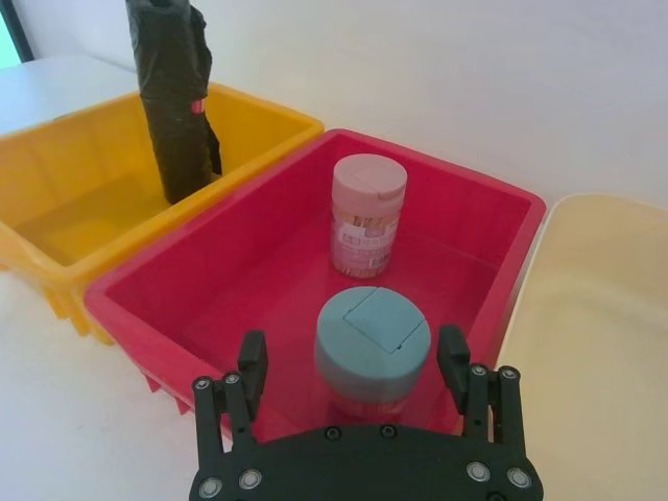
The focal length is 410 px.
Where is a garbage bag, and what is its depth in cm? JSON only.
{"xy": [172, 94], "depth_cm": 29.5}
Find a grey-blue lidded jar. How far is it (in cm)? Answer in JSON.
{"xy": [373, 338], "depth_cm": 17.1}
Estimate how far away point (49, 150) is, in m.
0.326
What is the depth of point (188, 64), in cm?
28.5
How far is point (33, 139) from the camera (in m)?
0.313
